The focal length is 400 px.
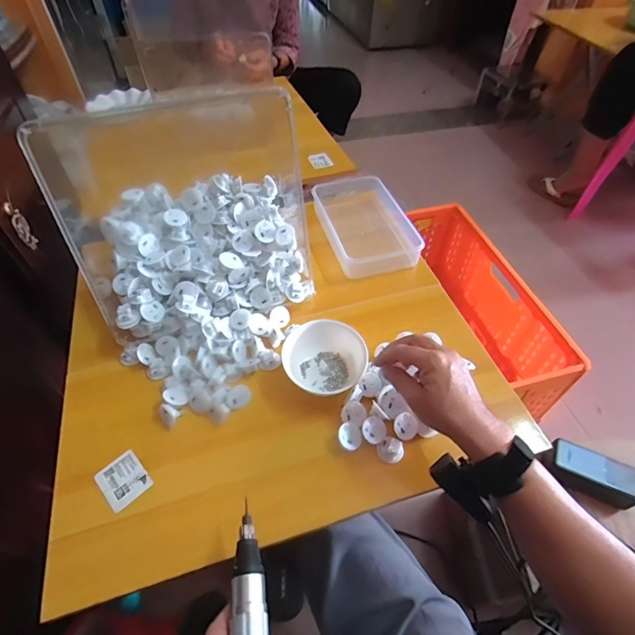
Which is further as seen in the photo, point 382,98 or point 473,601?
point 382,98

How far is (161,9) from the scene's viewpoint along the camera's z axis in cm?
124.0

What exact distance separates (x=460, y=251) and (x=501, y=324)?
25.6 centimetres

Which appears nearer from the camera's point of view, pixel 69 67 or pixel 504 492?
pixel 504 492

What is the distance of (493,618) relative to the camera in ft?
2.312

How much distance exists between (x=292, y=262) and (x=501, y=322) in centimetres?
69.4

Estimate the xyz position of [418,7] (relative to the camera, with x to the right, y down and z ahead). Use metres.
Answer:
(0.554, -1.693, 2.178)

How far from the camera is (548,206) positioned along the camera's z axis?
4.827 feet

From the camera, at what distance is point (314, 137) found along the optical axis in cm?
98.9

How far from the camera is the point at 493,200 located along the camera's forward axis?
5.400 feet

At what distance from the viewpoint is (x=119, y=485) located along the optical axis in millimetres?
478

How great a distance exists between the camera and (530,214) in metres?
1.485

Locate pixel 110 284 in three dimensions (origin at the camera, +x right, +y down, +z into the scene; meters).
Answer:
(-0.300, -0.048, 0.579)

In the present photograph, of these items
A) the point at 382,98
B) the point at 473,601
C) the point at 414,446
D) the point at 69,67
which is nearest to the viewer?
the point at 414,446

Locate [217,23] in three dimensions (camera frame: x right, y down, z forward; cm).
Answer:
(-30.7, -90.3, 122.4)

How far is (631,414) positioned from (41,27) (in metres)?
2.328

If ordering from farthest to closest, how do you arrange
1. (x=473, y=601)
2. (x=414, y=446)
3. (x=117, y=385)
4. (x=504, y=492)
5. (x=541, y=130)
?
(x=541, y=130) → (x=473, y=601) → (x=117, y=385) → (x=414, y=446) → (x=504, y=492)

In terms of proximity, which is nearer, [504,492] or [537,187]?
[504,492]

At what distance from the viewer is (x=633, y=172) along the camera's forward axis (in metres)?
1.585

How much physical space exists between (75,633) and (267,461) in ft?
1.523

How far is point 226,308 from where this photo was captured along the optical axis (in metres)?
0.609

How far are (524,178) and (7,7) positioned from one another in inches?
72.39

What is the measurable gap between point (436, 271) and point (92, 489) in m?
1.110
